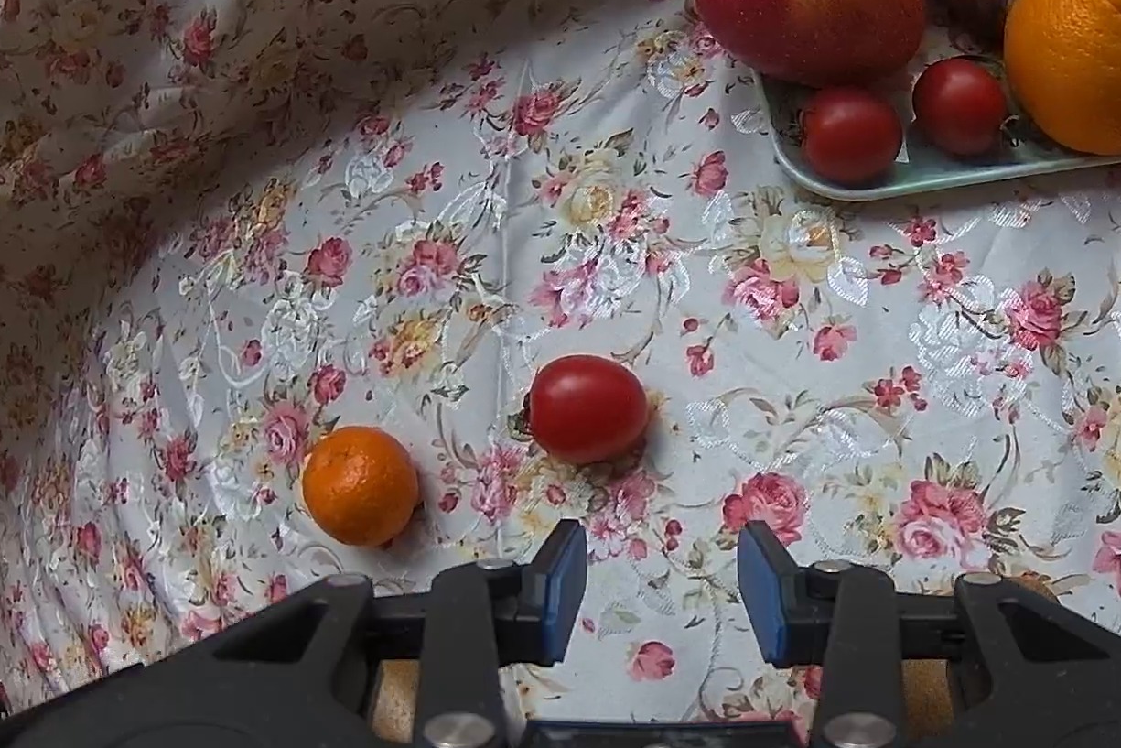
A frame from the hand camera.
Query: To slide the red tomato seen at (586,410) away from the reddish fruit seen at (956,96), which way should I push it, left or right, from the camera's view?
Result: left
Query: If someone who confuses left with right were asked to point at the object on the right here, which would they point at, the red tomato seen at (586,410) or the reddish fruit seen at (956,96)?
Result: the red tomato
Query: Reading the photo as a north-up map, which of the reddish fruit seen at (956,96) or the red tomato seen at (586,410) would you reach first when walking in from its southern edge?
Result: the red tomato
